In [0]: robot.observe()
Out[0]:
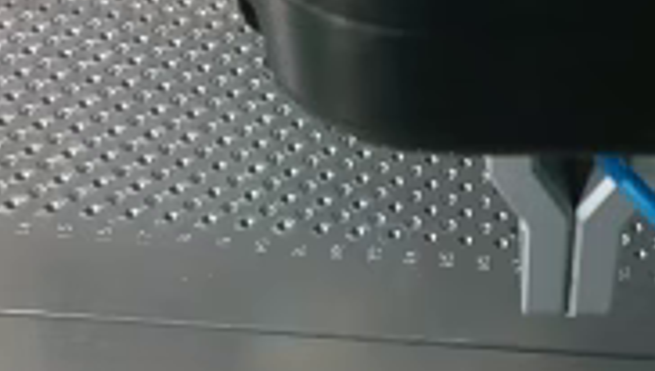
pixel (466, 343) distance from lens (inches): 21.8
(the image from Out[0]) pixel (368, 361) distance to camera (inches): 21.4
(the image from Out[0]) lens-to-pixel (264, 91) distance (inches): 26.6
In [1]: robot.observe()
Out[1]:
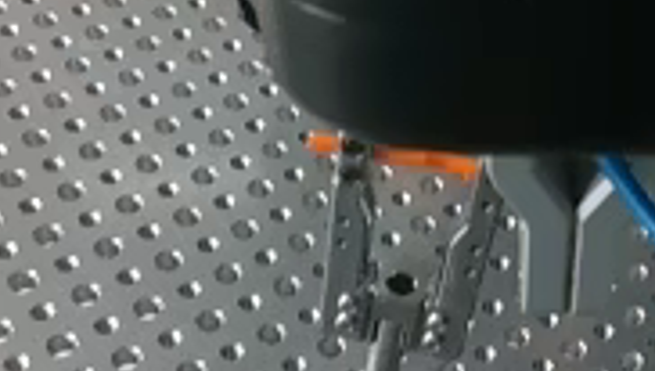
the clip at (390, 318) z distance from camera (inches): 9.0
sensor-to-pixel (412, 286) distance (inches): 9.0
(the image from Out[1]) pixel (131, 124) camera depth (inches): 16.4
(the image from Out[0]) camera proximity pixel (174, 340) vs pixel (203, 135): pixel (174, 340)
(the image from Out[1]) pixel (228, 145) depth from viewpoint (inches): 16.3
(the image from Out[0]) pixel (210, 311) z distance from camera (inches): 22.1
